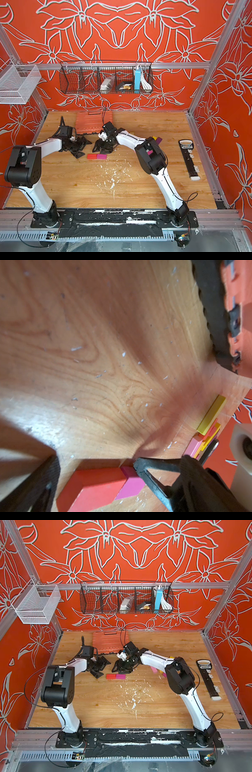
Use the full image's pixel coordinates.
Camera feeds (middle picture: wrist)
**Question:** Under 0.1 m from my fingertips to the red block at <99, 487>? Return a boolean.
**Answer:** true

